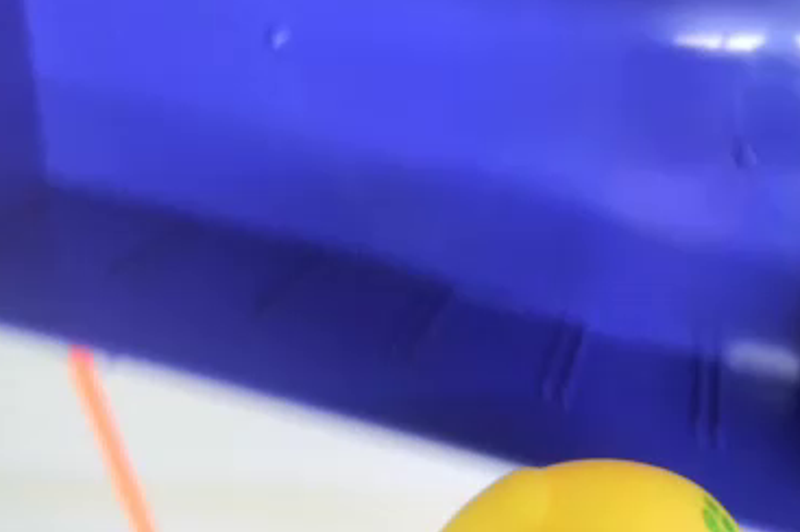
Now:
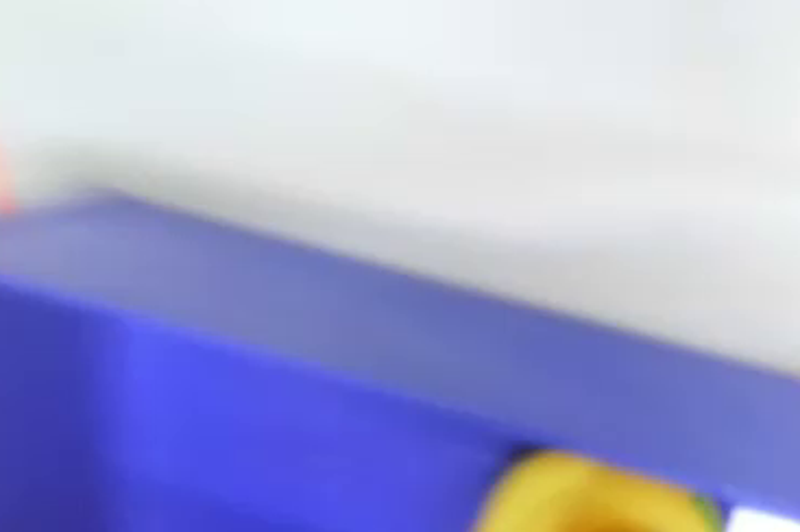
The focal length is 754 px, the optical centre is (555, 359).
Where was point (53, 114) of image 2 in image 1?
out of view
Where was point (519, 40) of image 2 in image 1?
out of view
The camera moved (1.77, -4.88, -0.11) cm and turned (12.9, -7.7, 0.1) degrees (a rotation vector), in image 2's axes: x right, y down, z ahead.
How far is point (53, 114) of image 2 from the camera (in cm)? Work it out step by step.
Match in image 1: out of view, so can't triangulate
Depth ≈ 23.4 cm
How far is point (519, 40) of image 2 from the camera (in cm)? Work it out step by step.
Match in image 1: out of view, so can't triangulate
Depth ≈ 19.0 cm
